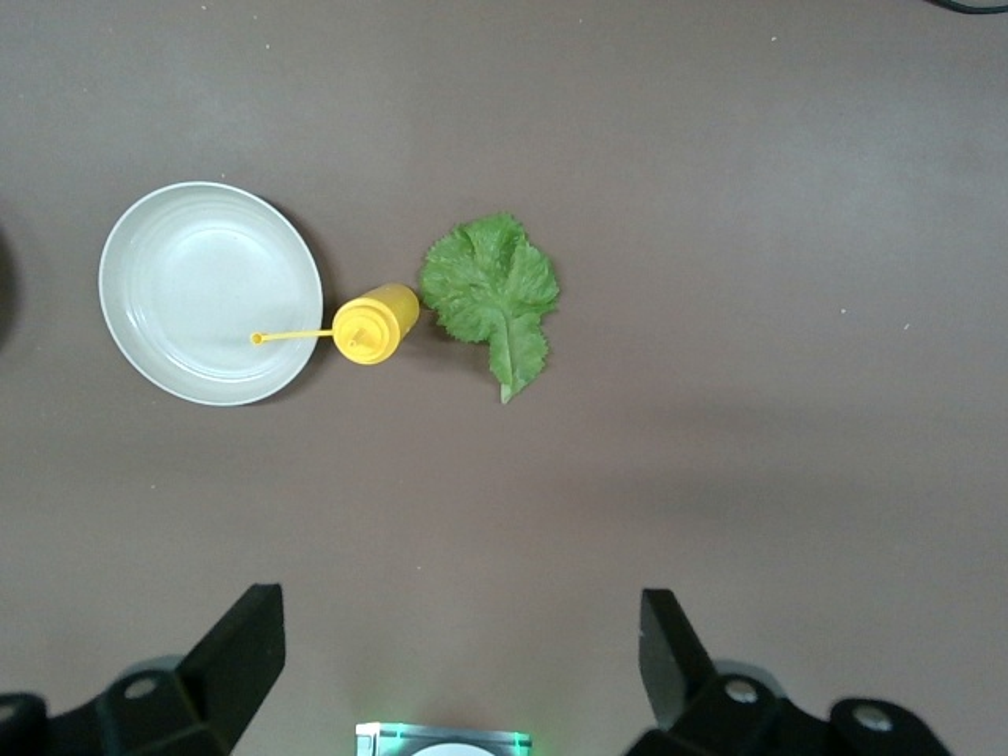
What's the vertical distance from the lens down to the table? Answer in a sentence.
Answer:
The camera is 57.0 cm above the table.
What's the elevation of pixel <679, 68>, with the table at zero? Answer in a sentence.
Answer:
Pixel <679, 68> is 0.0 cm above the table.
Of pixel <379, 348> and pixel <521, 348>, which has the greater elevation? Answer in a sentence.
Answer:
The one that's higher is pixel <379, 348>.
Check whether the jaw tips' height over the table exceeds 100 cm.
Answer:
no
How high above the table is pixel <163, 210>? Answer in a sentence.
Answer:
Measured up from the table, pixel <163, 210> is at 1.7 cm.
